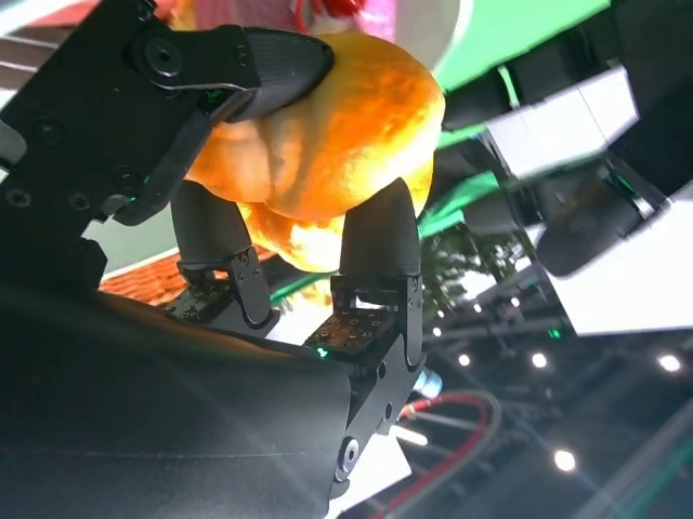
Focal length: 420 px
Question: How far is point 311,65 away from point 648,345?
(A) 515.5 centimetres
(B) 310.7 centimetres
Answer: A

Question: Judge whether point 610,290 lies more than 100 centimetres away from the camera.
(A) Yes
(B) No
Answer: A

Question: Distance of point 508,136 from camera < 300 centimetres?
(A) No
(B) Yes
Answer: B

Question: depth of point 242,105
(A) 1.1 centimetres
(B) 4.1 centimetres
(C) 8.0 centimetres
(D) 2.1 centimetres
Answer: C

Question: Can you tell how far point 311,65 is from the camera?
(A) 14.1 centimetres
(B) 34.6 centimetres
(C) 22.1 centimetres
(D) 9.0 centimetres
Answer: D

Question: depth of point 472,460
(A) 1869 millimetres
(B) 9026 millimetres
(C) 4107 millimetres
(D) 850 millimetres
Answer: C

